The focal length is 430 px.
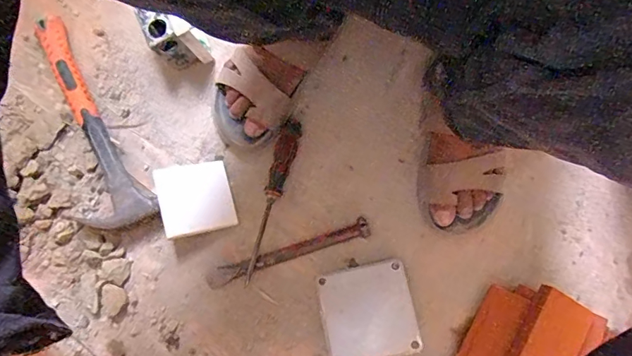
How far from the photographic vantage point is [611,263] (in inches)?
21.76

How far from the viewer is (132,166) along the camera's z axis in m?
0.556

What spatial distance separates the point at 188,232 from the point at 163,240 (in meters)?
0.042

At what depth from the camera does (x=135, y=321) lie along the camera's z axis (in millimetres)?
511

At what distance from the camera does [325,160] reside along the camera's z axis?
577mm

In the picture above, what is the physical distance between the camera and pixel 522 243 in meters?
0.554

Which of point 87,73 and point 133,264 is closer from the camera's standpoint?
point 133,264

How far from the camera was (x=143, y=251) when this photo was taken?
20.92 inches

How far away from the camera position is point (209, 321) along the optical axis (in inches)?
20.10

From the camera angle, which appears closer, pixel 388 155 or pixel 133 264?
pixel 133 264

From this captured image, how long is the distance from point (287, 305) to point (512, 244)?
29.6cm

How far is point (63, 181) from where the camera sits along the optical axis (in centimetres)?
54.7

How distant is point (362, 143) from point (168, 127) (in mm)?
260

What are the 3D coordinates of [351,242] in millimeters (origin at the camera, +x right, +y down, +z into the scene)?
(44, 80, 540)

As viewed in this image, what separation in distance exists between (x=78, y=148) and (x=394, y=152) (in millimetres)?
412

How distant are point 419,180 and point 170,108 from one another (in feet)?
1.124

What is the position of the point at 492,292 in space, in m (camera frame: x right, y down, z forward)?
(0.212, 0.137, 0.521)

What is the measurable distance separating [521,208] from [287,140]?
1.037ft

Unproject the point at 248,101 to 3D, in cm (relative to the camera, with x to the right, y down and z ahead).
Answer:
(-8.6, -9.8, 55.2)

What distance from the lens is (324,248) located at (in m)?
0.537
